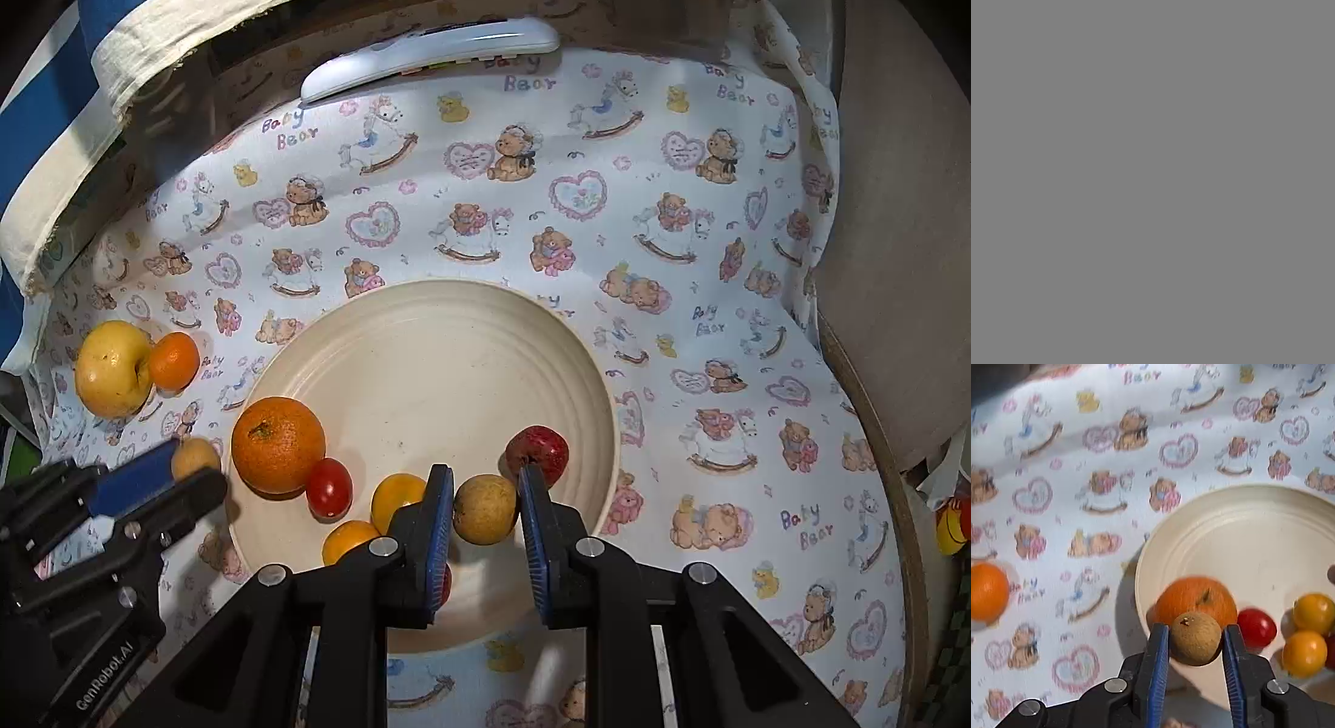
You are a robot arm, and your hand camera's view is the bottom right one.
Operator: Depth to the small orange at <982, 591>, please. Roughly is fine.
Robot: ~19 cm
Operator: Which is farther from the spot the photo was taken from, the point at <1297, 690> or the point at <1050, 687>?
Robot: the point at <1050, 687>
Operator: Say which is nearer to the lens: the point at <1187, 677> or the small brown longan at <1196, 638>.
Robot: the small brown longan at <1196, 638>
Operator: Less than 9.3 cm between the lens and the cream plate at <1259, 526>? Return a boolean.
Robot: false
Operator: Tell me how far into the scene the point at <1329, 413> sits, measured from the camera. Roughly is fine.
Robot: ~24 cm
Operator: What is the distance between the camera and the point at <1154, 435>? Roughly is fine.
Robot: ~22 cm
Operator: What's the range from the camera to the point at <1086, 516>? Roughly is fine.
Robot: ~25 cm
